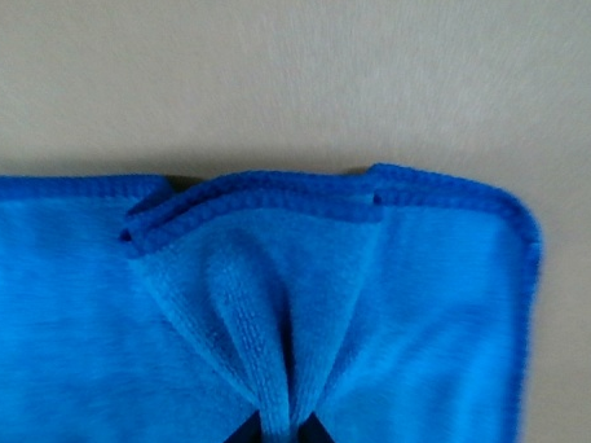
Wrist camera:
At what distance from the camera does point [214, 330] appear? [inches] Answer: 6 in
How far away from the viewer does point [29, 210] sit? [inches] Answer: 6 in
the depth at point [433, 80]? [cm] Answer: 15 cm
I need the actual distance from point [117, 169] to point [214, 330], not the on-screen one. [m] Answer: 0.06 m
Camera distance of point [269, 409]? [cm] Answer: 13 cm
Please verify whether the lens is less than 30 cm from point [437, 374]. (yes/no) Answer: yes
